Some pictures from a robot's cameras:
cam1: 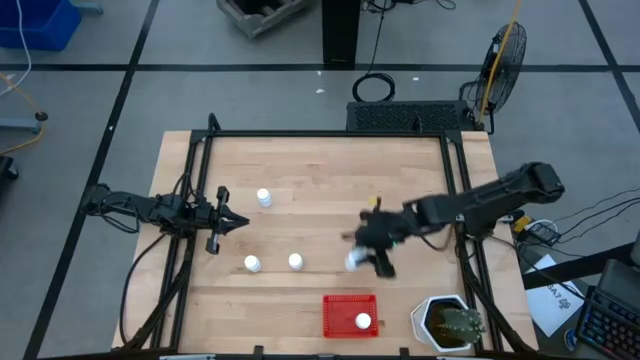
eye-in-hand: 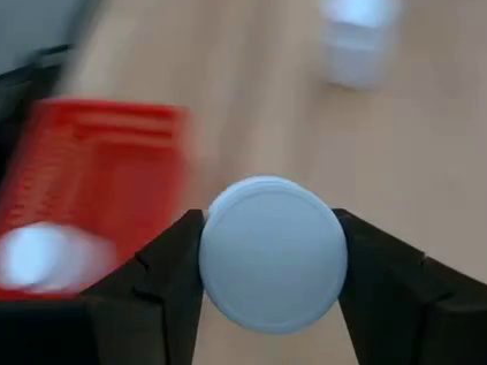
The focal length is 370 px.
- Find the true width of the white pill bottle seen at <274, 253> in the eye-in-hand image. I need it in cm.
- About 3.5 centimeters.
